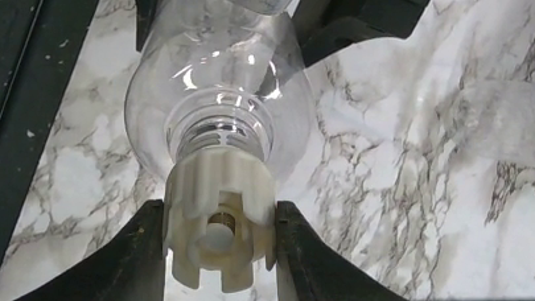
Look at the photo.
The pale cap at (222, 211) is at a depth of 139 millimetres.
